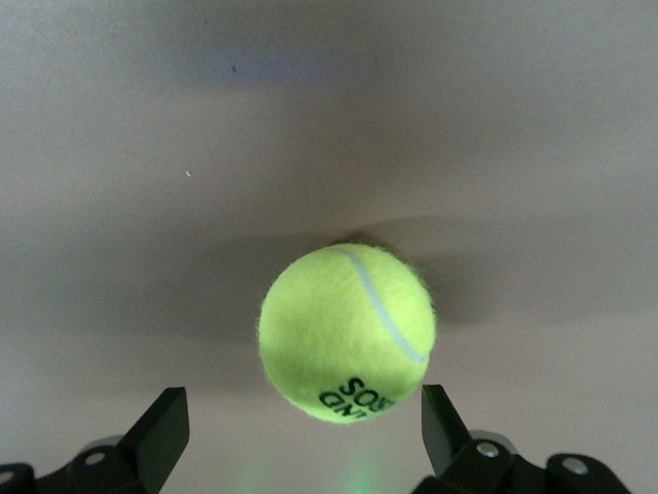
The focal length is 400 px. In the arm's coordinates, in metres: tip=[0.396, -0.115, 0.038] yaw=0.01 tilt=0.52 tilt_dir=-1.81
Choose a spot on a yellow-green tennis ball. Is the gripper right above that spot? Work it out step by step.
Yellow-green tennis ball: pixel (348, 321)
Spot straight below the gripper: (320, 319)
Offset right in the picture ~ 0.017 m
Offset up in the picture ~ 0.049 m
Picture right, in the arm's axes = (cos(yaw), sin(yaw)) = (cos(0.01), sin(0.01)) = (1.000, 0.010)
Picture up, in the arm's axes = (-sin(yaw), cos(yaw)) = (-0.010, 1.000)
Move = offset right * picture right + offset up * picture up = 0.017 * (1.000, 0.010) + 0.049 * (-0.010, 1.000) = (0.017, 0.049) m
New position = tip + move = (0.396, -0.115) + (0.017, 0.049) = (0.413, -0.066) m
Length of the move = sqrt(0.017**2 + 0.049**2) = 0.052 m
Lined up (within 0.02 m)? 0.052 >= 0.02, so no
